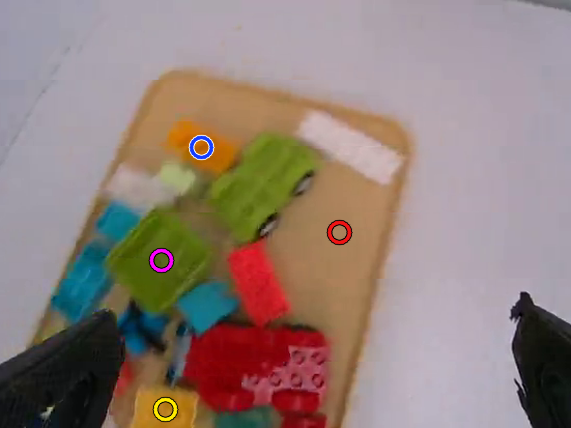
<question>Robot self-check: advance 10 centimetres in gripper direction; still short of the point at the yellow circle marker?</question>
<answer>yes</answer>
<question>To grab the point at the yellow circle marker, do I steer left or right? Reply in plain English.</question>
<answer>It's left for the point at the yellow circle marker.</answer>
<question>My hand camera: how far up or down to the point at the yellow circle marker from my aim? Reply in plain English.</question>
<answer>I'd say 21.3 centimetres down.</answer>
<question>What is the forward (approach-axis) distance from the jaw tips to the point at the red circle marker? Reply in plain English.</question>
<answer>About 22.8 centimetres.</answer>
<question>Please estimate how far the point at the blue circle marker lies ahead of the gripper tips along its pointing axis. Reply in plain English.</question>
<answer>Around 27.1 centimetres to go.</answer>
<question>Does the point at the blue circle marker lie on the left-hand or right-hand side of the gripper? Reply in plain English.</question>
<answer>Confirmed: left.</answer>
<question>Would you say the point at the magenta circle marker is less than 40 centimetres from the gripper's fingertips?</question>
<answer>yes</answer>
